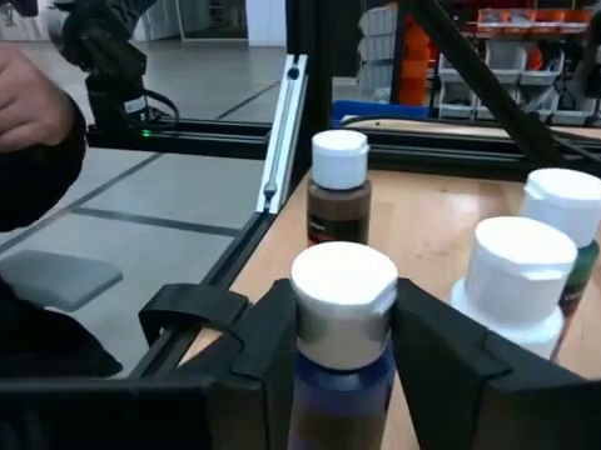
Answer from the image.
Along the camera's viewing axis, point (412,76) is 225.4 cm out.
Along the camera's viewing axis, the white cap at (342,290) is 9.5 cm out.
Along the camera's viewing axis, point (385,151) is 39.7 cm out.
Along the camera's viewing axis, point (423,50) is 215.5 cm out.
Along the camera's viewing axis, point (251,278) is 26.3 cm out.
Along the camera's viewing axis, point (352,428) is 10.5 cm out.
